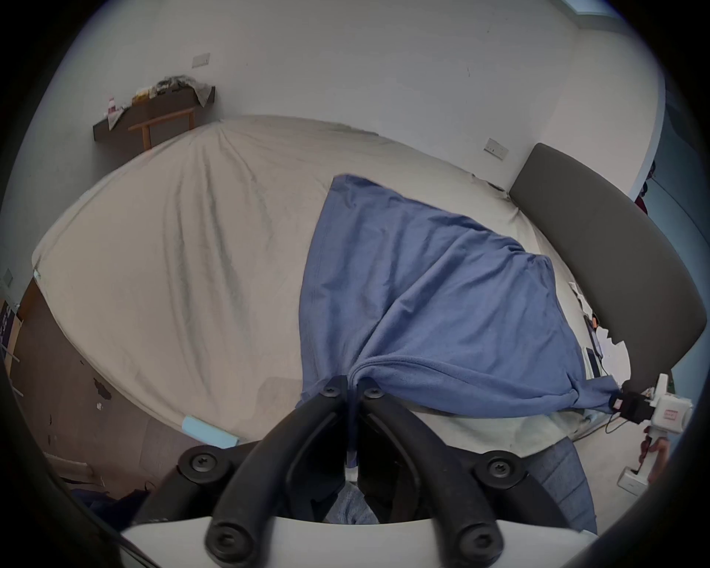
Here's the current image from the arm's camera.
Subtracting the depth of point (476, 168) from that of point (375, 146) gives -309 millimetres.
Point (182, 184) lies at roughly 335 millimetres from the camera.
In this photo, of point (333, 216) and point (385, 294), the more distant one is point (333, 216).
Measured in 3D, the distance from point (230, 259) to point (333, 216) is 191 millimetres.
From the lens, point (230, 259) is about 249 millimetres away.
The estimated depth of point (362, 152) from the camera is 707 millimetres.
